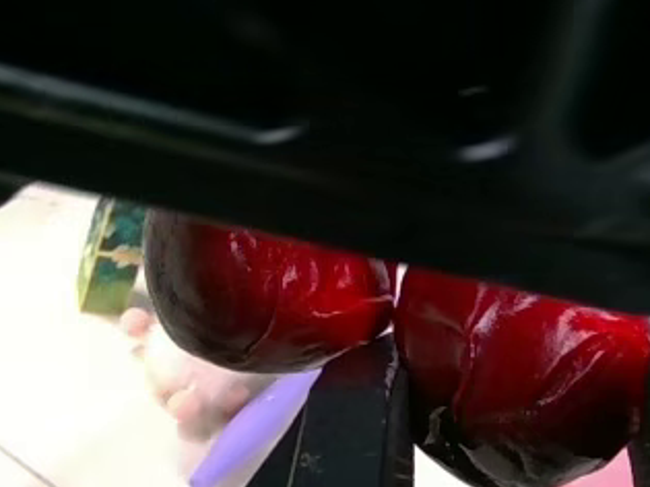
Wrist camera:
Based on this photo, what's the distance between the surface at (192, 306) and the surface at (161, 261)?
About 0.7 cm, straight-line.
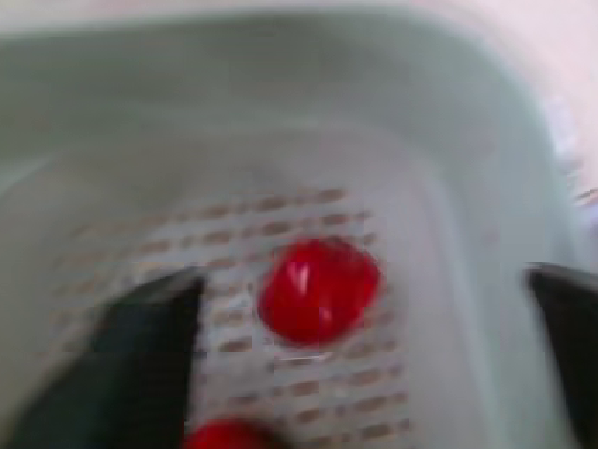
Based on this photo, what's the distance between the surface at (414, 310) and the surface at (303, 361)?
About 3.7 cm, straight-line.
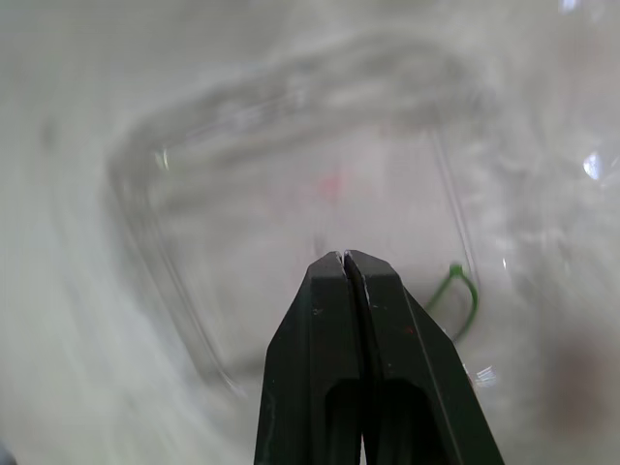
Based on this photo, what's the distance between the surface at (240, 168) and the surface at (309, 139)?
About 2.6 cm, straight-line.
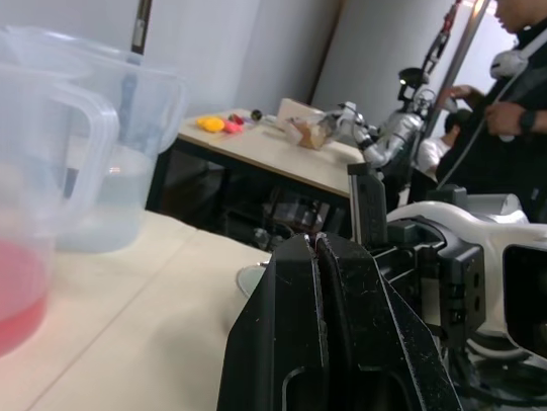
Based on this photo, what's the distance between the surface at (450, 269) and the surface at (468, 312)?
About 2.0 cm, straight-line.
